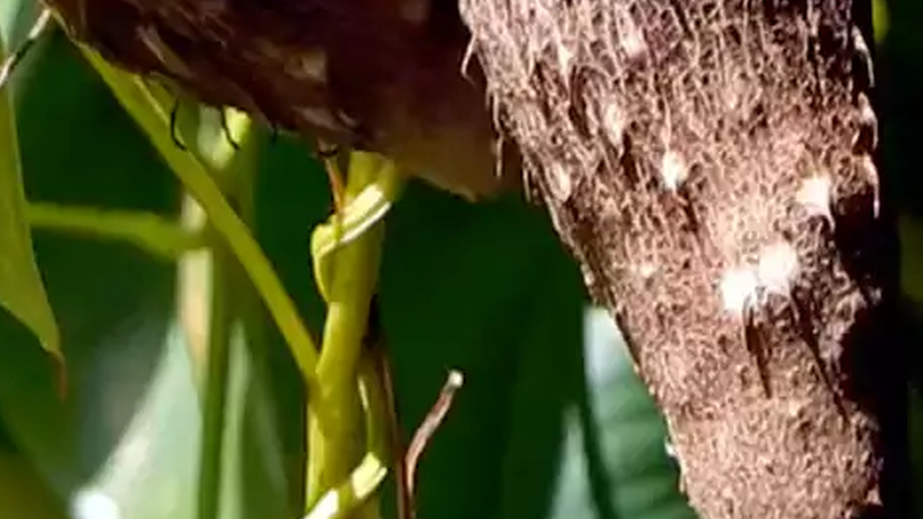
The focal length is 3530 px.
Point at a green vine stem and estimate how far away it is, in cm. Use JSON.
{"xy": [215, 212], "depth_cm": 37.8}
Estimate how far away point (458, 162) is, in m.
0.32
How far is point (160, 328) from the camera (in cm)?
43.7
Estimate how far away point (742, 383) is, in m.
0.28
